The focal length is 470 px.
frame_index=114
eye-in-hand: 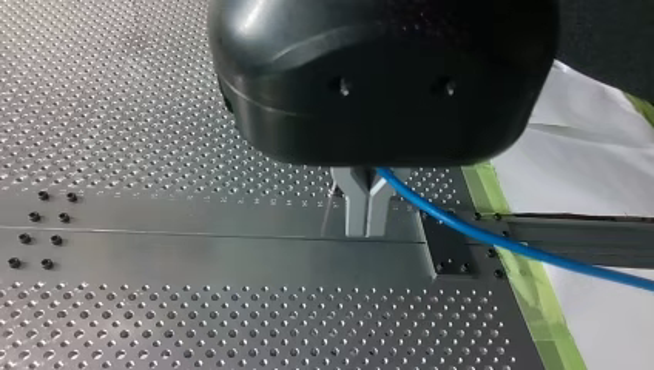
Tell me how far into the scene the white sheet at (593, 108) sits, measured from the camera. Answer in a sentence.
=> The camera is 886 millimeters from the white sheet at (593, 108).
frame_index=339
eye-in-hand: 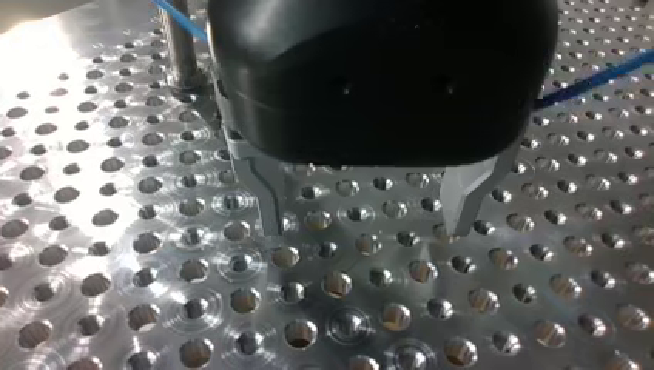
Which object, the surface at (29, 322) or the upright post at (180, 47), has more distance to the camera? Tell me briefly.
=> Probably the upright post at (180, 47).
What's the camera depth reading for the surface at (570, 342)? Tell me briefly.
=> About 135 millimeters from the camera.
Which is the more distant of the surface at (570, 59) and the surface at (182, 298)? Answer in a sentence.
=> The surface at (570, 59) is further away.
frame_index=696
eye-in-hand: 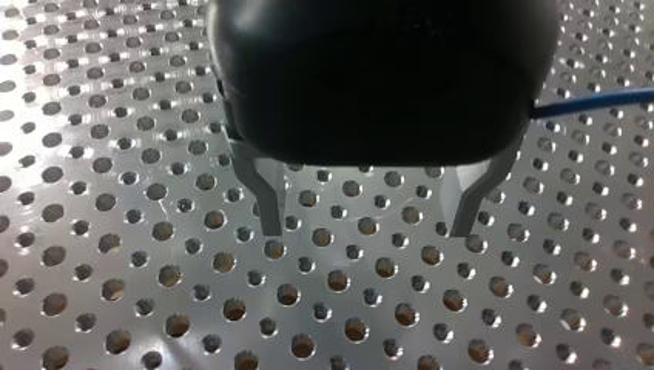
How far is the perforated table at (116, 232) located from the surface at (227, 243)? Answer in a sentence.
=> It comes to 44 millimeters.
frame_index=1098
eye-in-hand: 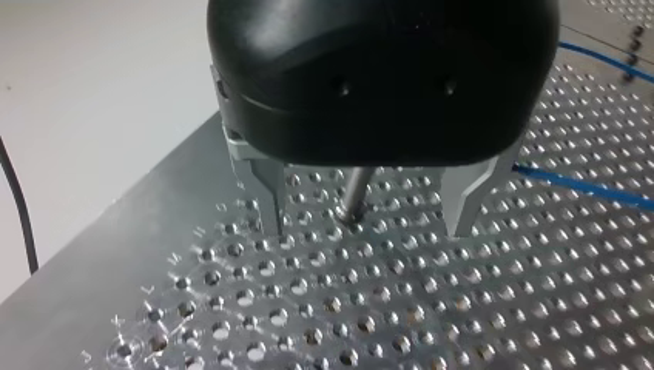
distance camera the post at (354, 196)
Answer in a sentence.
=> It's about 262 millimeters away.
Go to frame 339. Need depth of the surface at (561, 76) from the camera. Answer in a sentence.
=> The surface at (561, 76) sits about 247 millimeters away.
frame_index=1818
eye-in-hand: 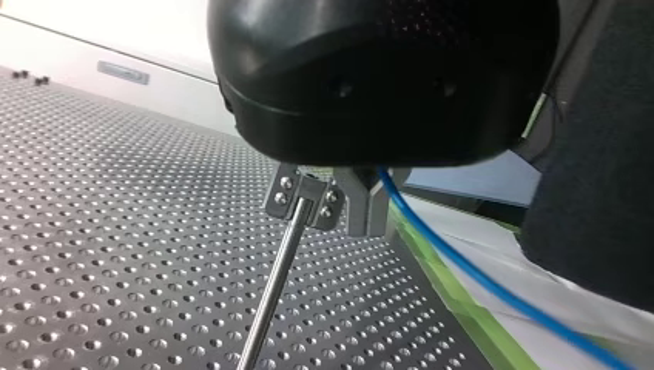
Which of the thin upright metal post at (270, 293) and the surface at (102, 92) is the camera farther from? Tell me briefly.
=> the surface at (102, 92)
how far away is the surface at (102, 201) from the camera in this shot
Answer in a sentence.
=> The surface at (102, 201) sits about 390 millimeters away.
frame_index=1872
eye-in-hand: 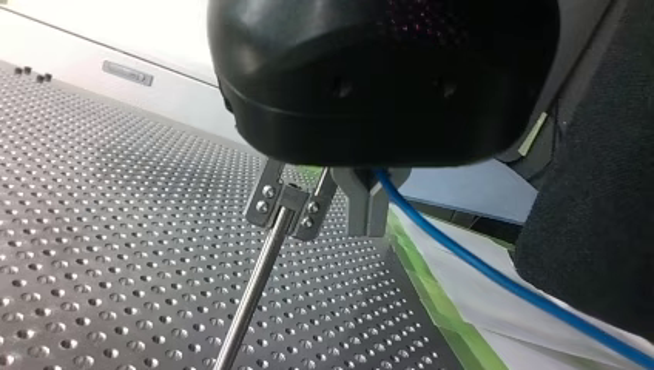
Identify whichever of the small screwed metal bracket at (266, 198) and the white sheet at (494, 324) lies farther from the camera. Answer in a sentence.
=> I'd go with the white sheet.
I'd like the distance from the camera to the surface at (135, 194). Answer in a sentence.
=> The surface at (135, 194) sits about 437 millimeters away.
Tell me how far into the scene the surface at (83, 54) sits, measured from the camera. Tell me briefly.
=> About 1167 millimeters from the camera.
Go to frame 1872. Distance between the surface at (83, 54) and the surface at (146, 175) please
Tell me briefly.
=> Looks like 862 millimeters.
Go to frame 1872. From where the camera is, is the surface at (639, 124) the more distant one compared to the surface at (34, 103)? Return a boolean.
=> True
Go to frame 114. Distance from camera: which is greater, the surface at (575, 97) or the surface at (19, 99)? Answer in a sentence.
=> The surface at (575, 97) is further away.
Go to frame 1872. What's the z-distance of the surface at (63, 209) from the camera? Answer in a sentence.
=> It's about 358 millimeters away.
